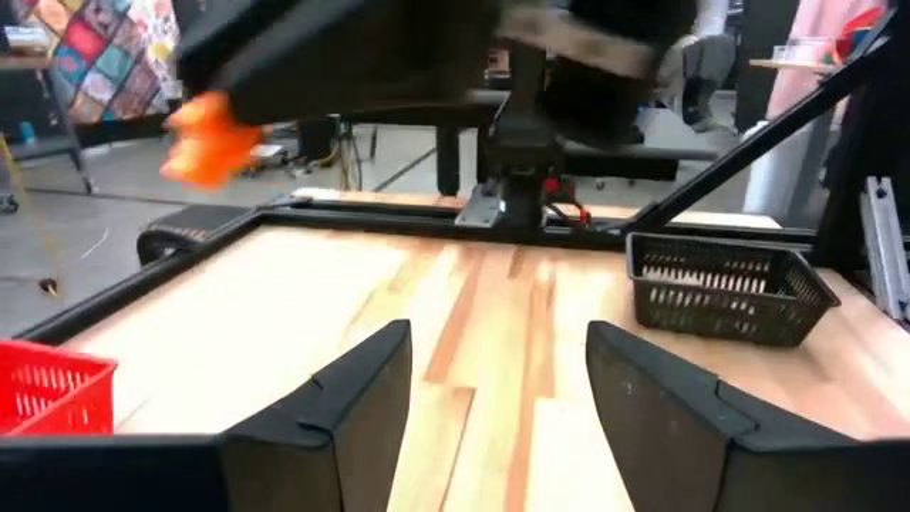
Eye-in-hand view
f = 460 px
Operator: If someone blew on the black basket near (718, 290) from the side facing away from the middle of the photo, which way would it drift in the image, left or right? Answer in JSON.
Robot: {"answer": "left"}
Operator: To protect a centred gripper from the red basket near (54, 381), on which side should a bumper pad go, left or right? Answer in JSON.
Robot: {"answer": "left"}
